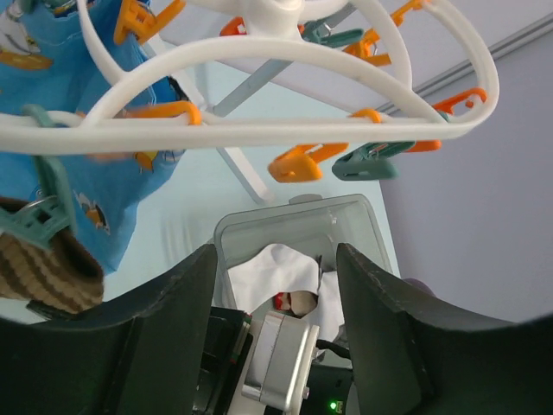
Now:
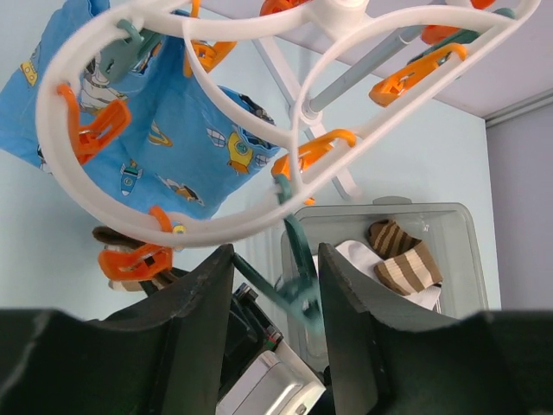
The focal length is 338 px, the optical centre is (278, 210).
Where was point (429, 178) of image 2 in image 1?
[329, 175]
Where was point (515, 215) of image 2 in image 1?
[400, 199]
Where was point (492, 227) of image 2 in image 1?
[384, 213]
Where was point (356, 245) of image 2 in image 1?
[278, 247]
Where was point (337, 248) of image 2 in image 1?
[260, 252]
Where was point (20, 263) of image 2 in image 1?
out of view
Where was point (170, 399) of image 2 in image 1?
on the gripper
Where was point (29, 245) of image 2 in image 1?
out of view
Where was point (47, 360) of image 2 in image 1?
on the gripper
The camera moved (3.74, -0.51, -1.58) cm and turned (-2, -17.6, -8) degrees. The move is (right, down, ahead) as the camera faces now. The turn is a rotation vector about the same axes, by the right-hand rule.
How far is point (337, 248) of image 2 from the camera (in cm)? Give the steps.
Same point in image 1: (260, 252)
Lens distortion: small
Without the rotation = (260, 252) rotated by (2, 17.6, 8) degrees = (360, 245)
Shift in x = 360 - 337 = 23 px
Pixels from centre = 360 - 278 = 82 px
Depth = (focal length × move right - pixels from centre × move ahead) / shift = (338 × 3.74 - 82 × (-1.58)) / 23 = (1264.12 - (-129.56)) / 23 = 1393.68 / 23 = 60.6 cm
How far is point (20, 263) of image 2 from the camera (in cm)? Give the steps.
Same point in image 1: out of view, so can't triangulate
Estimated depth ≈ 38.0 cm
